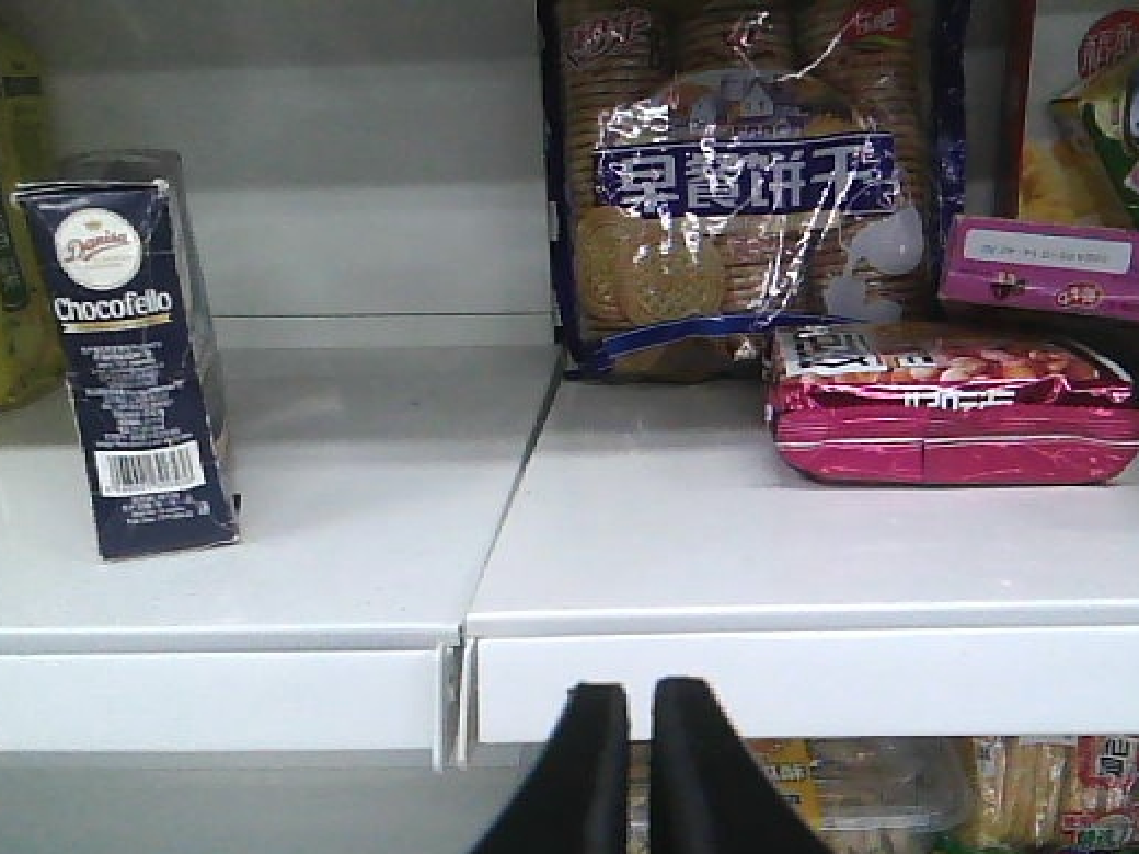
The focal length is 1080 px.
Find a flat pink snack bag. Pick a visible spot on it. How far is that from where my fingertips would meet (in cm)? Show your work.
Where the fingertips would meet: at (633, 760), depth ~ 12.0 cm
Flat pink snack bag: at (951, 404), depth ~ 36.2 cm
Ahead = object depth - fingertip depth = 36.2 - 12.0 = 24.2 cm
Right of the fingertips ~ 10.6 cm
Down from the fingertips ~ -5.9 cm
Total distance = sqrt(ahead**2 + right**2 + down**2) = sqrt(24.2**2 + 10.6**2 + (-5.9)**2) = 27.1 cm
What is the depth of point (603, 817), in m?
0.088
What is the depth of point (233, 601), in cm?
33.1
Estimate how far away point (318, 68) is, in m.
0.581
